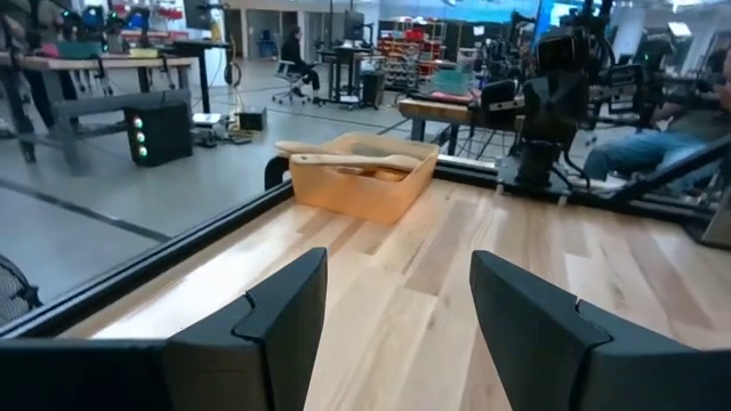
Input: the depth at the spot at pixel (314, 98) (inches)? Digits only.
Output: 199.6
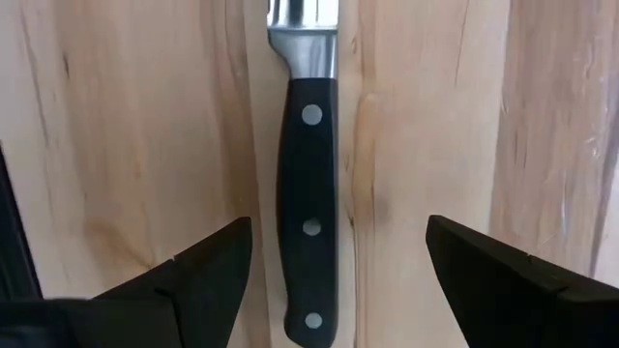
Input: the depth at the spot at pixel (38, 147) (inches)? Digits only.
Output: 4.8
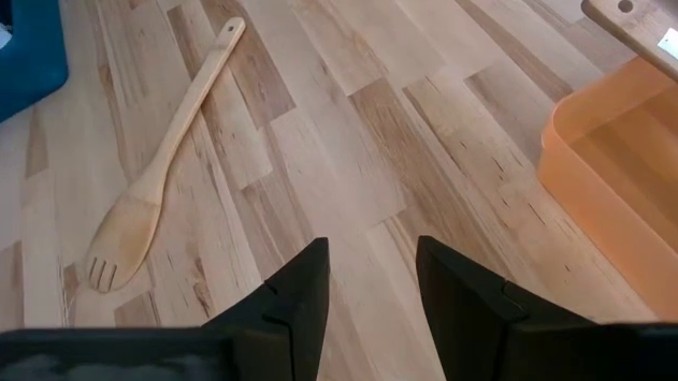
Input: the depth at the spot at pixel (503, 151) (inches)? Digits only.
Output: 10.3
